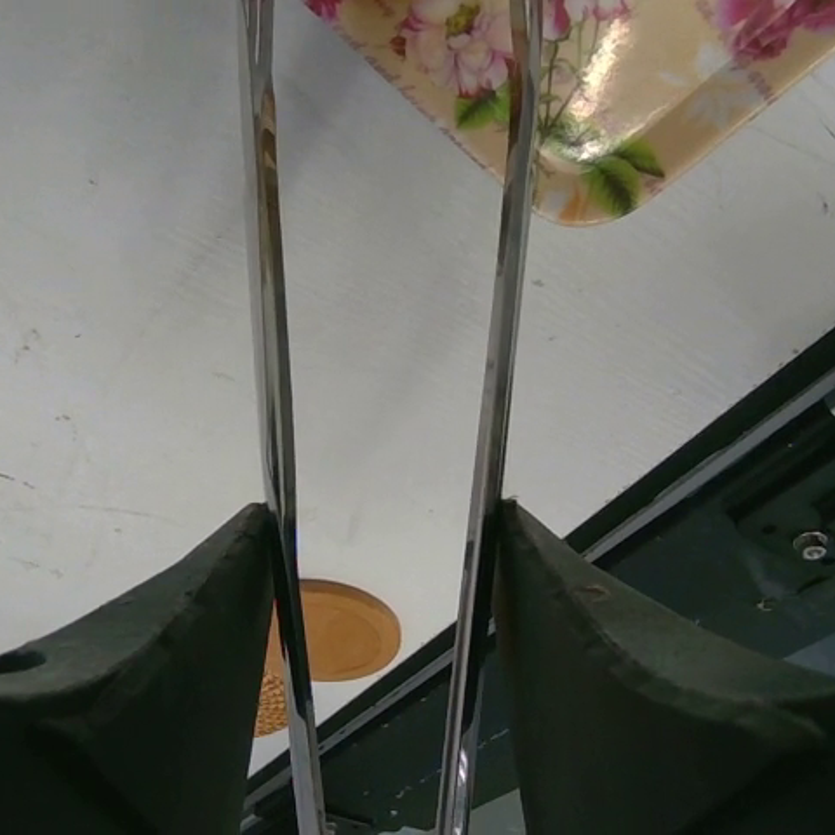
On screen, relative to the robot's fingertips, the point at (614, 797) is lower.
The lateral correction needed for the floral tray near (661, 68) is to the right.
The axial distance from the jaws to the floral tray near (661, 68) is 11.9 cm.
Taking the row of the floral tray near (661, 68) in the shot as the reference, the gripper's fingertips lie below it.
